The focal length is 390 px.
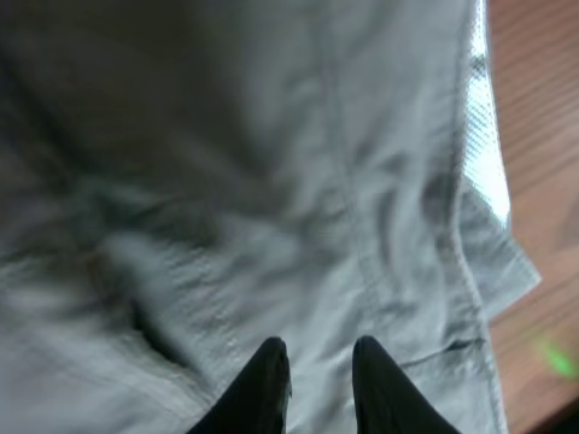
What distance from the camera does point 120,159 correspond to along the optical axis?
139 millimetres

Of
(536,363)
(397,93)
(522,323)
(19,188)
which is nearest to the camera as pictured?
(19,188)

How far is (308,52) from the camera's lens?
14.2cm

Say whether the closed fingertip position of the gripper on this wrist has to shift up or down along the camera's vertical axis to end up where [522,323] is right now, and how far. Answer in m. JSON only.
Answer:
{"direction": "down", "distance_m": 0.031}

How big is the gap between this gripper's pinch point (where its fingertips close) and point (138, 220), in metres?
0.086

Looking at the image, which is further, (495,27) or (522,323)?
(522,323)

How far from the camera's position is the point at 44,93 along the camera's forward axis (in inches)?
4.95

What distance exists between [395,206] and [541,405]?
0.707ft

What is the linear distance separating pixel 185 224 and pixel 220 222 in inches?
0.51

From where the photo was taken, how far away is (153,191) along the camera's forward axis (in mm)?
145

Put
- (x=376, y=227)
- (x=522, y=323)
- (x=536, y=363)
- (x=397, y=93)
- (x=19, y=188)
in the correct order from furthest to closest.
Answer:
1. (x=536, y=363)
2. (x=522, y=323)
3. (x=376, y=227)
4. (x=397, y=93)
5. (x=19, y=188)

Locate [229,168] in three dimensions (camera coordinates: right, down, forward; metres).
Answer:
(-0.022, -0.018, 0.149)

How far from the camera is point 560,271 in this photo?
218mm

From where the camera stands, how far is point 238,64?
136 mm

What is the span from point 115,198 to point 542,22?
182mm

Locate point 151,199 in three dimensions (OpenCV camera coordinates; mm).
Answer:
(-49, -6, 145)

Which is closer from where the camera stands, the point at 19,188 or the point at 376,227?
the point at 19,188

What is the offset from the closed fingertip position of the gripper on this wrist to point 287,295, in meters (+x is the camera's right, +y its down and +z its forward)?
(-0.007, 0.000, 0.076)

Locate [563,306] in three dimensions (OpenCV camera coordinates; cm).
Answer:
(17.3, 5.7, 23.2)

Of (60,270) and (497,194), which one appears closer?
(60,270)

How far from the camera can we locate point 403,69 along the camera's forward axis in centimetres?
15.4

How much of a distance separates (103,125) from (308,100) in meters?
0.072

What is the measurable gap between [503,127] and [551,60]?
0.114ft

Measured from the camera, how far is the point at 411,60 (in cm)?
15.3

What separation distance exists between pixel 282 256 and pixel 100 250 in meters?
0.069

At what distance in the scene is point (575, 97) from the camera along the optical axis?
0.567ft

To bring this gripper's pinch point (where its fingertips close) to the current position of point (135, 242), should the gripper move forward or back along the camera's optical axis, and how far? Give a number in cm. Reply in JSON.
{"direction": "forward", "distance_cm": 5.3}
